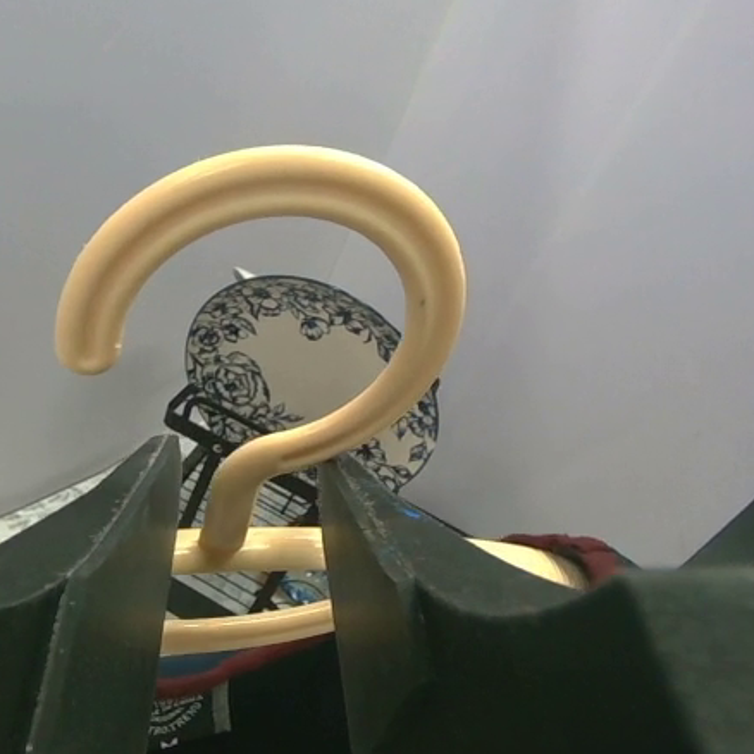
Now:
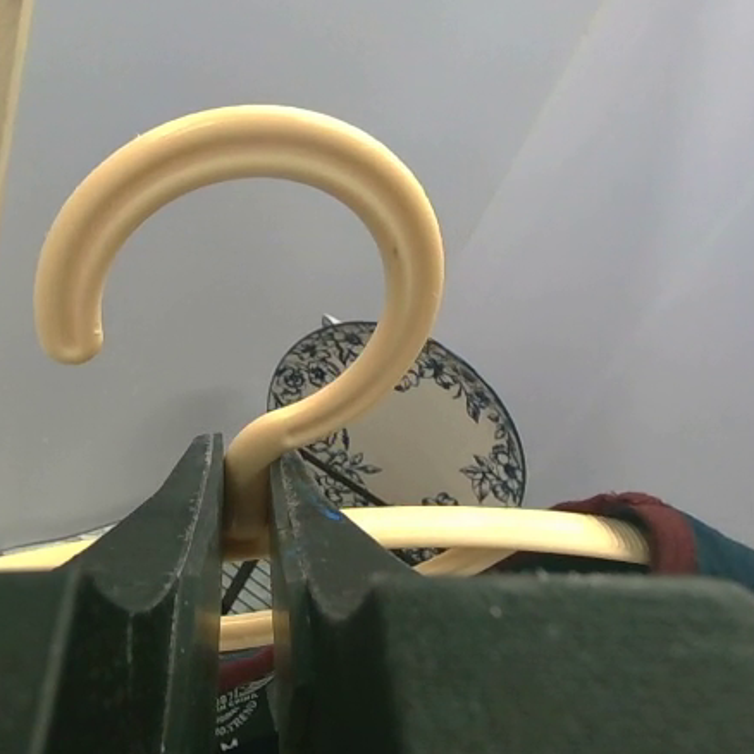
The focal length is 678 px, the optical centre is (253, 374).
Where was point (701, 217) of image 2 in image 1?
[592, 137]
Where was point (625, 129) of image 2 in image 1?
[517, 53]
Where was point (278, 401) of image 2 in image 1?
[196, 363]
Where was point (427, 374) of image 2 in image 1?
[337, 321]
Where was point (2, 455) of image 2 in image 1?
out of view
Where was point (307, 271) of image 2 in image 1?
hidden
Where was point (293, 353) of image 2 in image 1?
[204, 312]
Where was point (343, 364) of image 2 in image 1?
[255, 318]
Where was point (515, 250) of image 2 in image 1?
[421, 181]
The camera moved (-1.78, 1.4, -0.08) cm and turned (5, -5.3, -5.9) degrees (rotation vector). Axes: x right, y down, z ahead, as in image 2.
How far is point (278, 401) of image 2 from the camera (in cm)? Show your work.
In image 1: (196, 363)
Lens distortion: small
With the camera's turn undone = (196, 363) rotated by (-5, 5.3, 5.9) degrees = (257, 420)
Disparity in x = 257 − 278 = -21 px
Pixels from centre = 257 − 253 = 4 px
Depth = (focal length × move right − pixels from centre × move ahead) / disparity = (678 × (-1.78) − 4 × (-0.08)) / (-21) = (-1206.84 − (-0.32)) / (-21) = -1206.52 / (-21) = 57.5 cm
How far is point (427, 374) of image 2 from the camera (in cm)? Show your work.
In image 1: (337, 321)
Lens distortion: small
With the camera's turn undone = (337, 321) rotated by (-5, 5.3, 5.9) degrees = (403, 392)
Disparity in x = 403 − 427 = -24 px
Pixels from centre = 403 − 253 = 150 px
Depth = (focal length × move right − pixels from centre × move ahead) / disparity = (678 × (-1.78) − 150 × (-0.08)) / (-24) = (-1206.84 − (-12)) / (-24) = -1194.84 / (-24) = 49.8 cm
